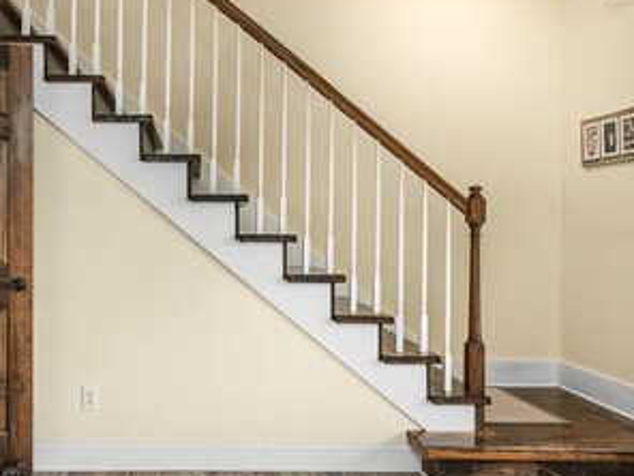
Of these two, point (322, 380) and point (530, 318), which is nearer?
point (322, 380)

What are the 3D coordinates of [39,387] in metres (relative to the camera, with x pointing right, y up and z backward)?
(-1.52, -0.82, -3.33)

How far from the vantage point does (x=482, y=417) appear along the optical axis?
3.72 metres

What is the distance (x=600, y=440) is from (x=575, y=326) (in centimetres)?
120

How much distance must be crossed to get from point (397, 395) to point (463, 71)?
2.38 m

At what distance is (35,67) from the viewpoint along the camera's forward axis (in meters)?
3.25

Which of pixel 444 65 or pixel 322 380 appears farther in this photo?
pixel 444 65

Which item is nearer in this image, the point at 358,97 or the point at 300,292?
the point at 300,292

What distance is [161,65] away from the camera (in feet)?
13.5

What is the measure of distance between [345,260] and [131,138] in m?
1.84

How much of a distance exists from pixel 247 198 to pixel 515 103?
2339 mm

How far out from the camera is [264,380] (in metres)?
3.54

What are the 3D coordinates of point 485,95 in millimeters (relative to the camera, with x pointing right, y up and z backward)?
(1145, 1018, -4765)

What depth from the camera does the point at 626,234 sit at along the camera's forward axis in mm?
4222

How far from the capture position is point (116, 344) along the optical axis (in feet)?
11.2

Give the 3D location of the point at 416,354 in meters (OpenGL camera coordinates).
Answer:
(0.50, -0.62, -3.63)

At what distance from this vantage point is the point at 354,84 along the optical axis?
15.0ft

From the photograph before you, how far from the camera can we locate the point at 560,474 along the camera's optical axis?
3.55 meters

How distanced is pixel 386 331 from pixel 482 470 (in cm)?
105

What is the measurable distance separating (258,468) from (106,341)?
107cm

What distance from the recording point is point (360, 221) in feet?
14.8
